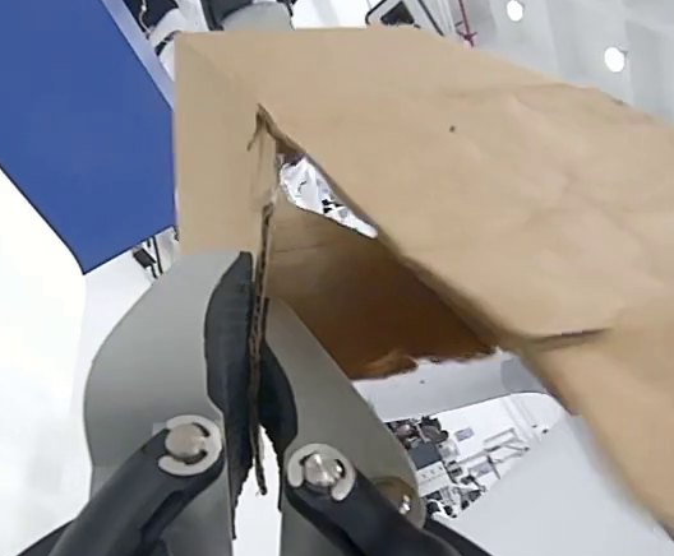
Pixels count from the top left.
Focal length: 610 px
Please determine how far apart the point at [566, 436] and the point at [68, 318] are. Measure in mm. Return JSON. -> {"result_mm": 494}
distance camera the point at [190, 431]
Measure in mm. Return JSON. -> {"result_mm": 87}
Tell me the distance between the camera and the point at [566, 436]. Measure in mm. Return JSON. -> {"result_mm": 463}
